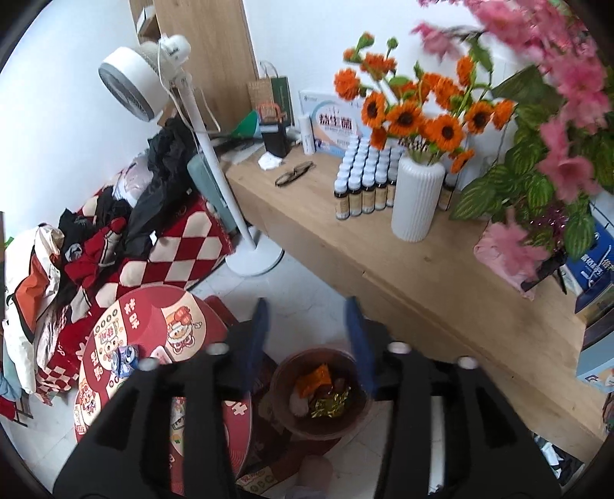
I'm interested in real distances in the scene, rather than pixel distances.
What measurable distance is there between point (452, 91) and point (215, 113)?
0.955m

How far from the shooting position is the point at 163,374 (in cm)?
6.5

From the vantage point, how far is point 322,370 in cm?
64.1

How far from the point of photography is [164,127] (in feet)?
2.662

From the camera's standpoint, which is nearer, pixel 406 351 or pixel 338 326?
pixel 406 351

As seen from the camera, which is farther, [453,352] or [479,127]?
[453,352]

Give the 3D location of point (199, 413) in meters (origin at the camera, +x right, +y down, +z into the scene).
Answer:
(-0.032, 0.049, 0.051)

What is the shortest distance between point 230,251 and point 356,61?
1011mm

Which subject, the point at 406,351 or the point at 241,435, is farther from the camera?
the point at 241,435

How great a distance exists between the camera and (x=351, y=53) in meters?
0.223

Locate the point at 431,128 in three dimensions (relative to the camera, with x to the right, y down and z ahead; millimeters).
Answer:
(207, -196, 320)

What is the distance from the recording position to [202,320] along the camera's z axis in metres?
0.467

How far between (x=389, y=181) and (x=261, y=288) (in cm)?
71.8

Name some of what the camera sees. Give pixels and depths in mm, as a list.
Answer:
- red round table [154,319]: 479 mm
- crushed can [125,359]: 387 mm

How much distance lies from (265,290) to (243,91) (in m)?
0.930

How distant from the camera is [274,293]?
100.2cm

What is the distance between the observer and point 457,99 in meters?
0.264

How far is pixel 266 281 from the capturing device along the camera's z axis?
1.043 meters
